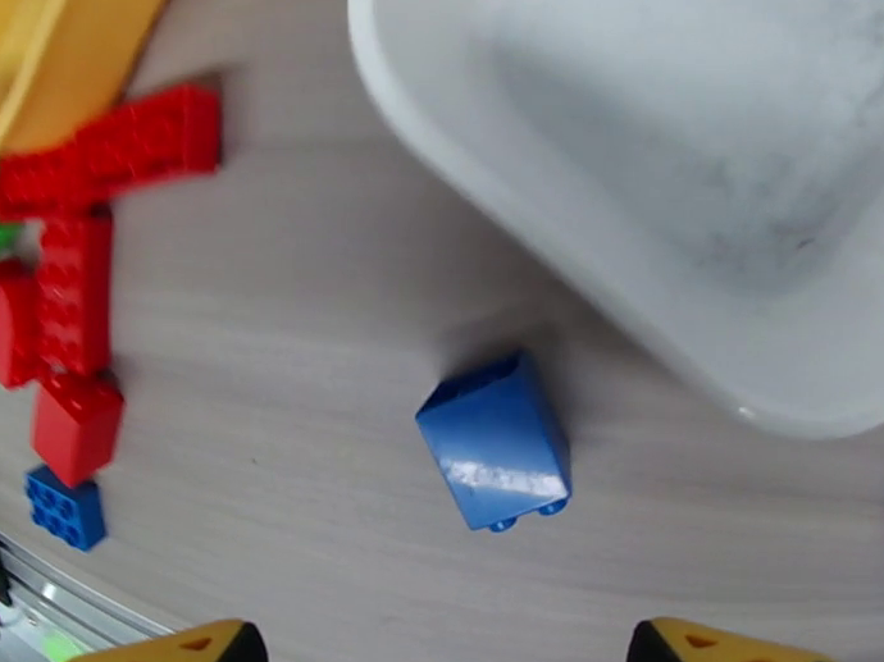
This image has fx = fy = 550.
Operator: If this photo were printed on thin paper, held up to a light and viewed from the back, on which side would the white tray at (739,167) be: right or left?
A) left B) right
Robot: A) left
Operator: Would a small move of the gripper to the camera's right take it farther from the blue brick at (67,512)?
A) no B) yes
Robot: B) yes
